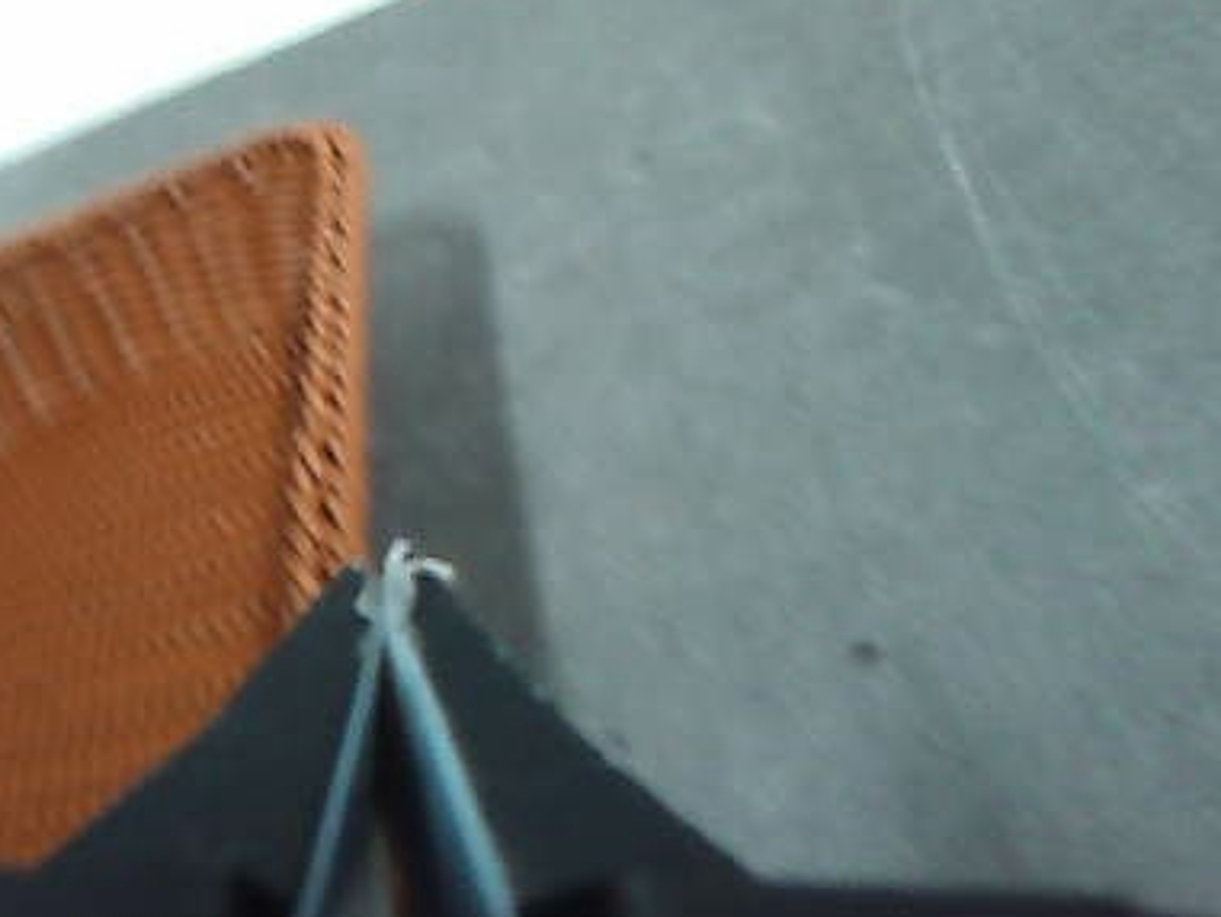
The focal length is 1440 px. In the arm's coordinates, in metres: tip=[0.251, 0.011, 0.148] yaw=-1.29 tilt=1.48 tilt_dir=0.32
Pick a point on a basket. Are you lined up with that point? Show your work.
Basket: at (59, 517)
Where the gripper would land if lowered vertically: below the picture
Gap right in the picture ≈ -0.151 m
Gap up in the picture ≈ 0.251 m
Picture right, in the arm's axes = (cos(yaw), sin(yaw)) = (cos(-1.29), sin(-1.29)) = (0.277, -0.961)
Picture up, in the arm's axes = (-sin(yaw), cos(yaw)) = (0.961, 0.277)
Move = gap right × picture right + gap up × picture up = -0.151 × (0.277, -0.961) + 0.251 × (0.961, 0.277) = (0.199, 0.215) m
Target = tip + move = (0.251, 0.011) + (0.199, 0.215) = (0.450, 0.226) m
Distance to move = √(0.199² + 0.215²) = 0.293 m
Lined up (within 0.02 m)? 0.293 ≥ 0.02, so no
